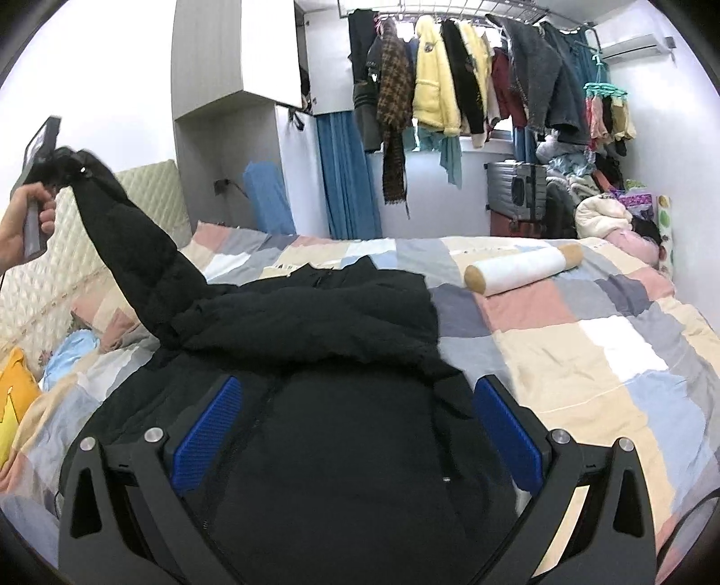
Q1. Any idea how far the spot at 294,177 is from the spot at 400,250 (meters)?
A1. It's about 1.069 meters.

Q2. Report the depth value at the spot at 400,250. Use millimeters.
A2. 857 millimeters or so.

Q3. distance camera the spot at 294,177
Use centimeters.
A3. The spot at 294,177 sits about 157.9 centimeters away.

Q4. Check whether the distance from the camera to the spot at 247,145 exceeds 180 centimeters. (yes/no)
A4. No

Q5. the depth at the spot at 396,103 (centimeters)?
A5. The camera is 99.9 centimeters from the spot at 396,103.

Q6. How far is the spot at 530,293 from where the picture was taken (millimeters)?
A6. 528 millimeters.

